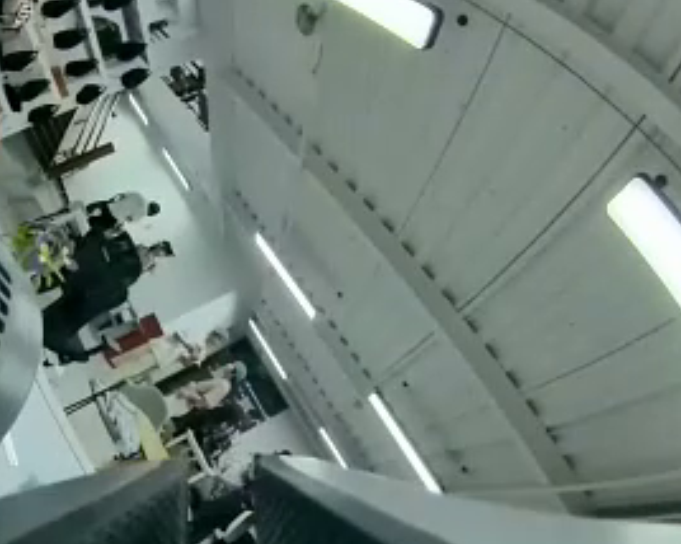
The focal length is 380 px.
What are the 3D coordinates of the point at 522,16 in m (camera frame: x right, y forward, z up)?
(0.793, 1.425, 1.013)

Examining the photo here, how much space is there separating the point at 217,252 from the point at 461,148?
130.61 inches

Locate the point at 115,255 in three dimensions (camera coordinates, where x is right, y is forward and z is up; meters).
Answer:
(-1.142, 1.740, 0.090)

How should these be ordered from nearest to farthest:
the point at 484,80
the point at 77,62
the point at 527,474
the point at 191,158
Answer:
the point at 484,80, the point at 77,62, the point at 527,474, the point at 191,158

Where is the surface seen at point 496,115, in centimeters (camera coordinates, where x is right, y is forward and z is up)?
(84.1, 197.9, 79.8)

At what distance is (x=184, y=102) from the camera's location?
175.03 inches

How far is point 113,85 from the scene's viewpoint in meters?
2.62

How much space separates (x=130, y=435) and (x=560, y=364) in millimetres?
2634

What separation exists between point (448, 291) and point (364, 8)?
1935mm

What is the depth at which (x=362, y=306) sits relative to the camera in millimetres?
3952

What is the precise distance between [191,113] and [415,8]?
3.72 m

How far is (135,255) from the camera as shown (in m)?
1.79

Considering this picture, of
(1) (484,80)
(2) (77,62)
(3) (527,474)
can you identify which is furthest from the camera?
(3) (527,474)

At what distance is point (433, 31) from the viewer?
62.92 inches

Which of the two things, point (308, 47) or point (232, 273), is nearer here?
point (308, 47)

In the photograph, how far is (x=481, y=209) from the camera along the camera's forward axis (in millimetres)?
2346

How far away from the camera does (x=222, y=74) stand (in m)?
3.67

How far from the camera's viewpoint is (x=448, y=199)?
8.261ft

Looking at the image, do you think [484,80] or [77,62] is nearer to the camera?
[484,80]

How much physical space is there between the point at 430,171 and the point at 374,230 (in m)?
0.72

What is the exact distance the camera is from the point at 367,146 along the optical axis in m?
2.87

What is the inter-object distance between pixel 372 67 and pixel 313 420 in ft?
13.09

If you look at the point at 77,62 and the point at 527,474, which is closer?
the point at 77,62
